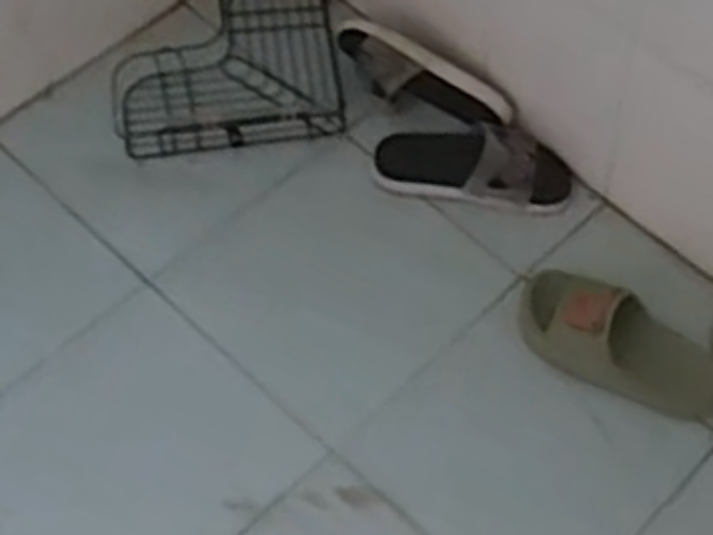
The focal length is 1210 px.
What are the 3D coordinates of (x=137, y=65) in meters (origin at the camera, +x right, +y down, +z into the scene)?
(-0.275, -0.260, 1.656)

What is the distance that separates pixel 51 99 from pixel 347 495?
68.9cm

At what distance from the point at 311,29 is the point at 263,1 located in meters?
0.12

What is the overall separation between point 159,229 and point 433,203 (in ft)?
1.10

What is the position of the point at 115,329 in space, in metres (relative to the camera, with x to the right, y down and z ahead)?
(-0.269, 0.072, 1.458)

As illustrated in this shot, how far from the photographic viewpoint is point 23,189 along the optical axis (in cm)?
158.3

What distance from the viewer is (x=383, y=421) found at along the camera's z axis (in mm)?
1314

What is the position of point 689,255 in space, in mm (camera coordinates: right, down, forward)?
(389, -15, 1374)

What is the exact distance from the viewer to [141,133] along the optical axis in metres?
1.59

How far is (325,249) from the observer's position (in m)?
1.47

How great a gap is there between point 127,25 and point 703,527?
39.05 inches

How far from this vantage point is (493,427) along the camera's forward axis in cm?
128.6

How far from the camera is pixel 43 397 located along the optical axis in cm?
141.3

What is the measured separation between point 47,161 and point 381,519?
25.51 inches

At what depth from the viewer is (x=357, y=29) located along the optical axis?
1572 mm

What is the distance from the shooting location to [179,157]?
1.58m

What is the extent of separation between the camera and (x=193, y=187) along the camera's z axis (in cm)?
156.2
